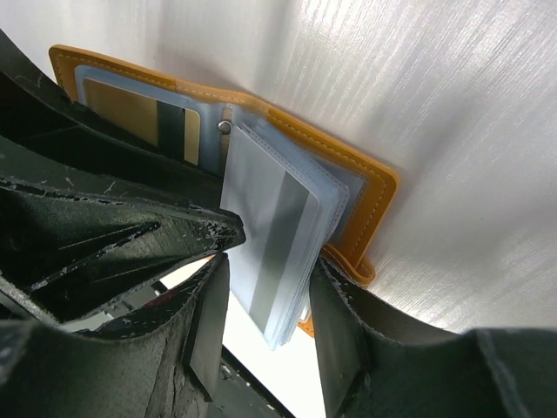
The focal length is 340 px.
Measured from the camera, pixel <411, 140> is 110 mm away.
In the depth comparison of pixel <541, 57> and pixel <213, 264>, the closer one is pixel <541, 57>.
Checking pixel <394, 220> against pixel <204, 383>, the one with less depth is pixel <204, 383>.
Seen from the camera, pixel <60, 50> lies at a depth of 136 mm.
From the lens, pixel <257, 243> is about 147 mm away.
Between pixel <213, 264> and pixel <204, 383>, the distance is 42 mm.
